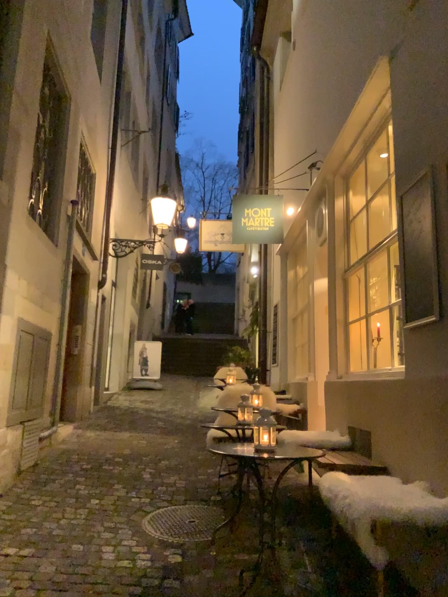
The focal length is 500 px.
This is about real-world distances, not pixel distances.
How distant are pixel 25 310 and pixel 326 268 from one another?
2794mm

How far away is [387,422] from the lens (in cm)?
298

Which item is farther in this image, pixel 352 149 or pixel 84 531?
pixel 352 149

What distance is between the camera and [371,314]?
3.96 meters

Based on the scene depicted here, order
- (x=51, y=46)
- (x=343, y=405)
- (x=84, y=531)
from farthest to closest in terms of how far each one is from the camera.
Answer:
(x=51, y=46), (x=343, y=405), (x=84, y=531)

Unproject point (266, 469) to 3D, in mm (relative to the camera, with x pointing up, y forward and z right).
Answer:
(-1487, 4203, 361)

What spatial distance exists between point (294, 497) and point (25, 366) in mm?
2496

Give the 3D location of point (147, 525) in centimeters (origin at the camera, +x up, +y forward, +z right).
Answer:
(-161, 346, -53)

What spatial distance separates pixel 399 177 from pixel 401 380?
1129 millimetres

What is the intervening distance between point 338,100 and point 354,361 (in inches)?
88.1

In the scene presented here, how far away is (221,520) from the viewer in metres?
3.63

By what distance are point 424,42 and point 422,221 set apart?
92cm

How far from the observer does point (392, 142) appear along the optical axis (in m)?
2.78

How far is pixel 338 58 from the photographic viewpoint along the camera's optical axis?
4.16 meters

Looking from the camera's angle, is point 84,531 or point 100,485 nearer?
point 84,531

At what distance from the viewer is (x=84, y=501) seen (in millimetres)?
3793

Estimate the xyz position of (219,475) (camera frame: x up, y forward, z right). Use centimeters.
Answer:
(-170, 463, -3)

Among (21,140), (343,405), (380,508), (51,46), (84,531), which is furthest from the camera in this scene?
(51,46)

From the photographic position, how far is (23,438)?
14.1 ft

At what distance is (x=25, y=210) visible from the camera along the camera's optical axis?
4.01 m

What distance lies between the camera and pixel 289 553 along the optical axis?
2.87 meters

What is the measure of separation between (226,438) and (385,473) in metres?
1.81
